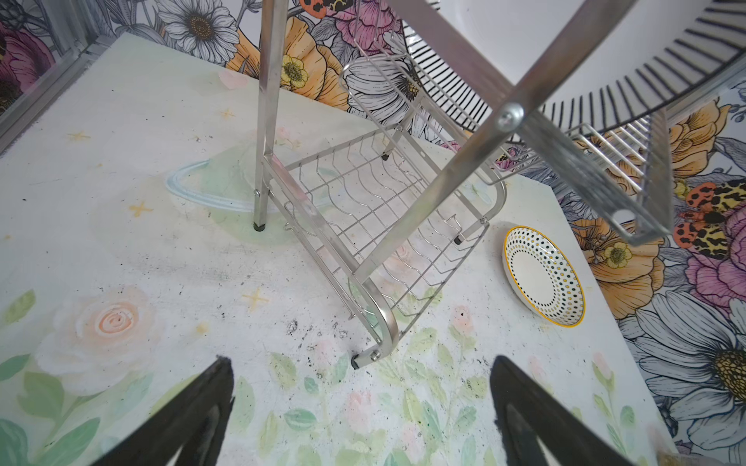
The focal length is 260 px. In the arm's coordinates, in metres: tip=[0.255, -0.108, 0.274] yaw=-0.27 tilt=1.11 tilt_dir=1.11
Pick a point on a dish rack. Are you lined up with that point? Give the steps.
Dish rack: at (366, 198)
Going straight down, the gripper lands at: (274, 407)
Gap right in the image ≈ 0.113 m
Gap up in the image ≈ 0.316 m
Image right, in the arm's axes = (cos(yaw), sin(yaw)) = (cos(-0.27), sin(-0.27)) = (0.964, -0.267)
Image up, in the arm's axes = (-sin(yaw), cos(yaw)) = (0.267, 0.964)
Move = gap right × image right + gap up × image up = 0.113 × (0.964, -0.267) + 0.316 × (0.267, 0.964) = (0.193, 0.274) m
Goal = tip + move = (0.255, -0.108) + (0.193, 0.274) = (0.448, 0.166) m
Distance to move = √(0.193² + 0.274²) = 0.335 m
Lined up (within 0.02 m)? 0.335 ≥ 0.02, so no
